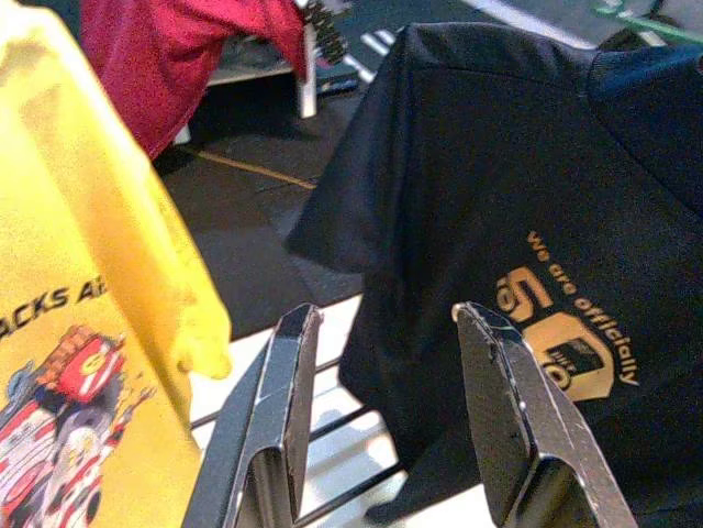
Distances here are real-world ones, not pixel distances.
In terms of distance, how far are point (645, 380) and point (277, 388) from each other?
13.38 inches

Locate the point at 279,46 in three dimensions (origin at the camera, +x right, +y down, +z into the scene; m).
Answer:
(-0.198, -0.566, 1.165)

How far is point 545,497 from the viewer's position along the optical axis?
0.070m

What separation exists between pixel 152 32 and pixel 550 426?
1.265m

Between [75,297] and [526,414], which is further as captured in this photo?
[75,297]

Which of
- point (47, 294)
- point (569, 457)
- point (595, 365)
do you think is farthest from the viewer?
point (595, 365)

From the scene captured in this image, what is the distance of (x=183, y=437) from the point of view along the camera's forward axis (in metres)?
0.429

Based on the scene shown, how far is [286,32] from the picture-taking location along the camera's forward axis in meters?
1.150

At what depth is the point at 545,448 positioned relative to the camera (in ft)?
0.223

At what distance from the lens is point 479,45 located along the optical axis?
1.053ft

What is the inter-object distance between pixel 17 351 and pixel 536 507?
27.5 centimetres

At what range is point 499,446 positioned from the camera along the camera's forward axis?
81 mm

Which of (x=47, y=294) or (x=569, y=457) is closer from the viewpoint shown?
(x=569, y=457)

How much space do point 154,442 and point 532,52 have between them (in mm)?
431

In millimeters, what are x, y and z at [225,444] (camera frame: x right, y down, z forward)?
(-20, 29, 70)

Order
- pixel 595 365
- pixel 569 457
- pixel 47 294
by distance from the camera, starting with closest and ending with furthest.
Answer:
pixel 569 457
pixel 47 294
pixel 595 365

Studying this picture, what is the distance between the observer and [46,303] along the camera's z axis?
25.1 cm

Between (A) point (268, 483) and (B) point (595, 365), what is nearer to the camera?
(A) point (268, 483)

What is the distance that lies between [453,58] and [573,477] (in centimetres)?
32.8

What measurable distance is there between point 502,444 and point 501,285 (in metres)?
0.324

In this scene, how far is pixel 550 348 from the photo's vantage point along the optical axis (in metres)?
0.369

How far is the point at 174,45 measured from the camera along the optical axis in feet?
3.498

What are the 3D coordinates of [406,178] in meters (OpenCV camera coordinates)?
(0.047, -0.076, 0.403)
